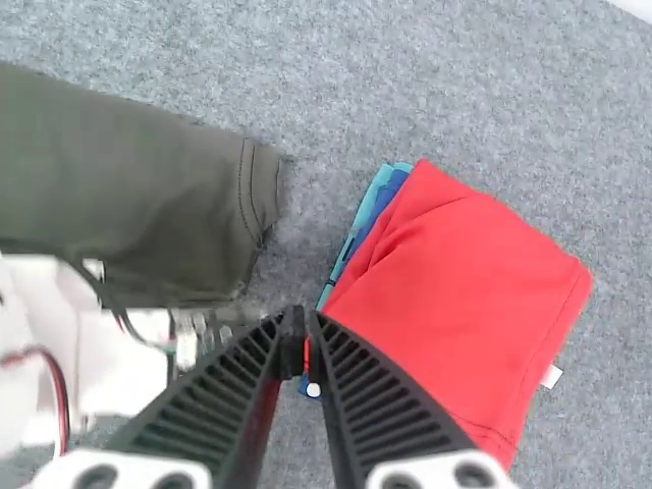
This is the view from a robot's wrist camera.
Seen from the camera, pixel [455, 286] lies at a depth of 29.6 centimeters.
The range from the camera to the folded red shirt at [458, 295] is 29.6 centimeters.
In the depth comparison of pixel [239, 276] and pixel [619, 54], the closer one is pixel [239, 276].
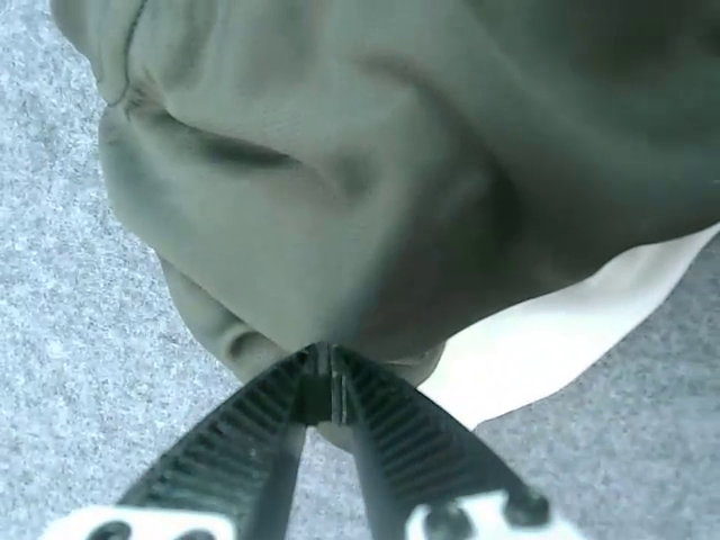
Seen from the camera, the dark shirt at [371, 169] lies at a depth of 10.9 centimeters.
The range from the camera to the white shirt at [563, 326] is 15.1 centimeters.
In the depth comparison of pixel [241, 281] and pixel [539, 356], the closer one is pixel [241, 281].
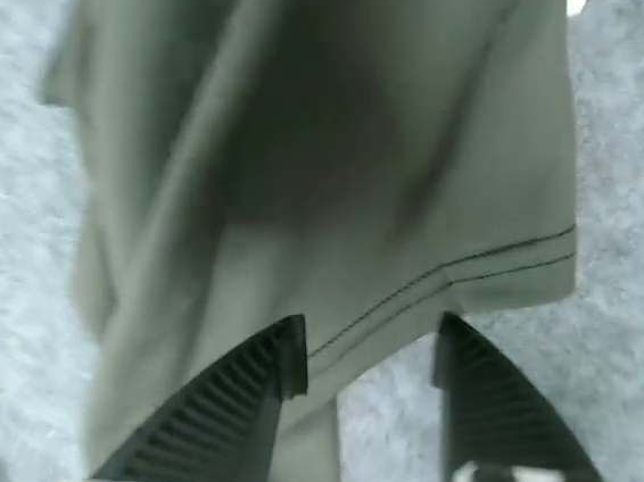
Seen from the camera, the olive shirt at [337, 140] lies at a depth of 16.7 centimeters.
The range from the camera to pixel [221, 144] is 17.0 centimeters.
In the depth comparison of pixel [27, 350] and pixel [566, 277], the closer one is pixel [566, 277].
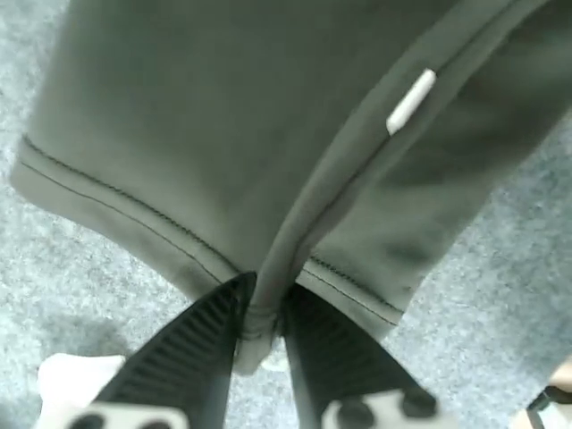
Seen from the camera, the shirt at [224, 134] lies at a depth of 14.4 centimeters.
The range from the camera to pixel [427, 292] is 18.3 centimeters.
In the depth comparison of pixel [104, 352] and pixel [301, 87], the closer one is pixel [301, 87].
